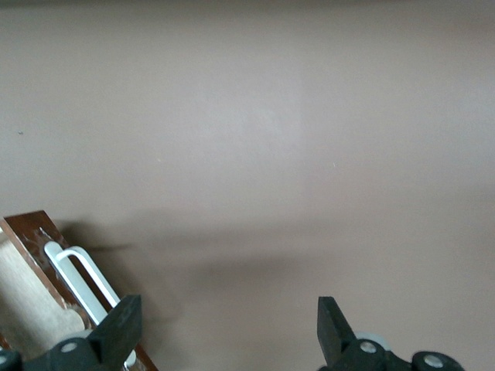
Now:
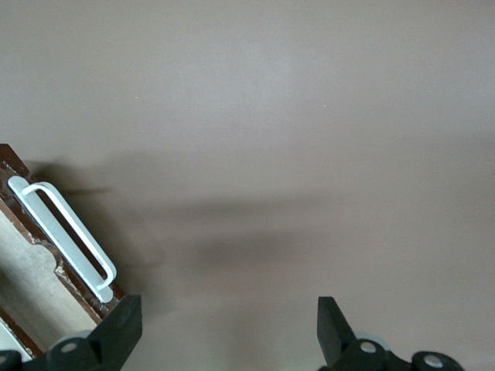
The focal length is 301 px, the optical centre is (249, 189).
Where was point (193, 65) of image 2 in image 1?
[211, 130]
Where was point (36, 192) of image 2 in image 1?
[69, 257]
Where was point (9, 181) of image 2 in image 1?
[45, 247]
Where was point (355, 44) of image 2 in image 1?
[358, 109]
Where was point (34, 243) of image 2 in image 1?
[66, 307]
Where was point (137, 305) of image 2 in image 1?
on the gripper
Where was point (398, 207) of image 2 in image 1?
[409, 257]
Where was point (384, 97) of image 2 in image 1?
[388, 154]
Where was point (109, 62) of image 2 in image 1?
[134, 129]
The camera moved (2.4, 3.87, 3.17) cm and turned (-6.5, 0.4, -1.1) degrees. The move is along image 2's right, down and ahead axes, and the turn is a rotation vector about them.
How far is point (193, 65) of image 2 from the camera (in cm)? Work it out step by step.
Same point in image 1: (211, 130)
Lens distortion: small
Without the rotation = (211, 130) rotated by (6.5, -0.4, 1.1) degrees = (209, 93)
Parallax in y = 93 - 65 = 28 px
Pixels from centre = 93 - 189 = -96 px
Depth = (focal length * move down - pixels from centre * move ahead) / parallax = (301 * 3.87 - (-96) * 3.17) / 28 = (1164.87 - (-304.32)) / 28 = 1469.19 / 28 = 52.5 cm
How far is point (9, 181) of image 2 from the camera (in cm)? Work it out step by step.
Same point in image 1: (45, 247)
Lens distortion: small
Without the rotation = (45, 247) rotated by (6.5, -0.4, 1.1) degrees = (44, 209)
Parallax in x = 44 - 9 = 35 px
Pixels from centre = 44 - 249 = -205 px
Depth = (focal length * move right - pixels from centre * move ahead) / parallax = (301 * 2.4 - (-205) * 3.17) / 35 = (722.4 - (-649.85)) / 35 = 1372.25 / 35 = 39.2 cm
